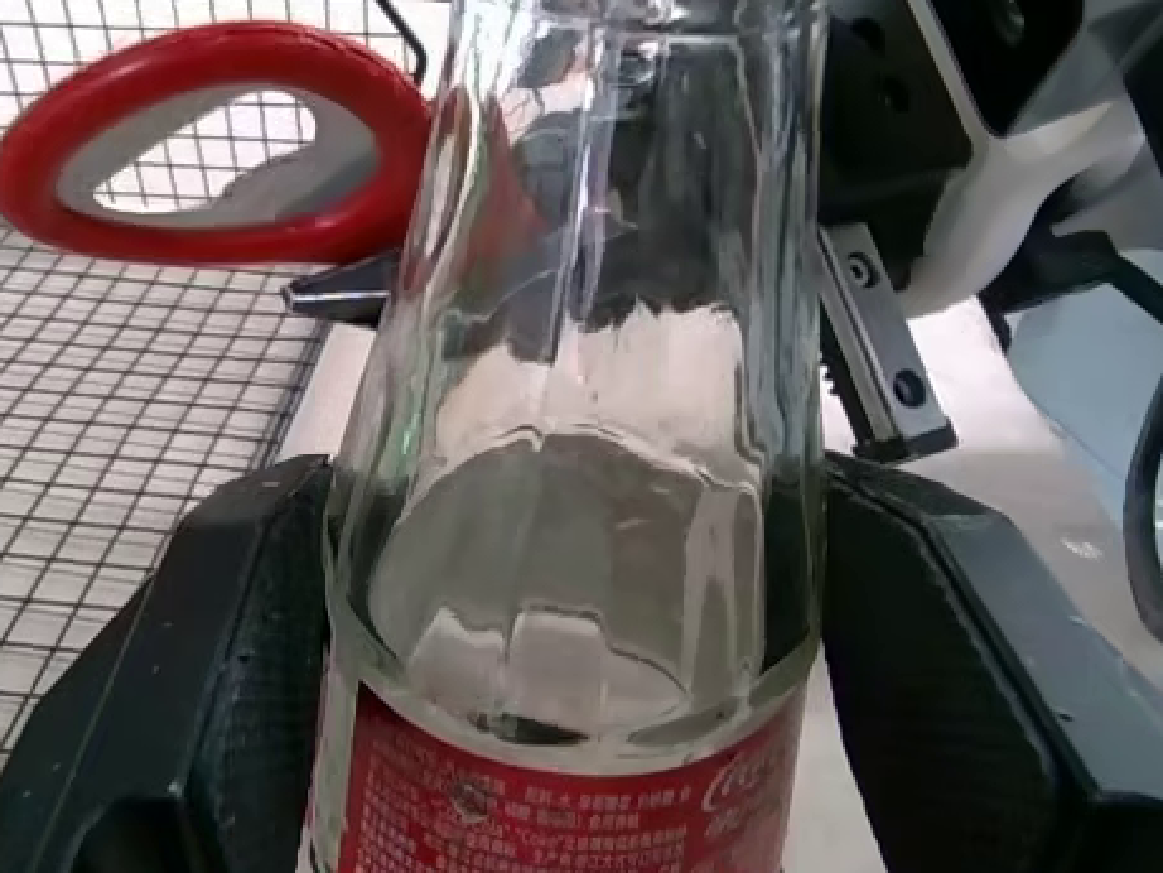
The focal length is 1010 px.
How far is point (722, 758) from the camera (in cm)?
8.1
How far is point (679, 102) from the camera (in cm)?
7.6
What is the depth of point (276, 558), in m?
0.082
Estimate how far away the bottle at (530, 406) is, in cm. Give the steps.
Physical span ≈ 4.0 cm
Endpoints: (362, 395), (817, 425)
Span in pixels = √((817 - 362)² + (425 - 395)²) = 456 px
Distance from the camera = focal length × physical span / span in pixels = 1010 × 4.0 / 456 = 8.9 cm
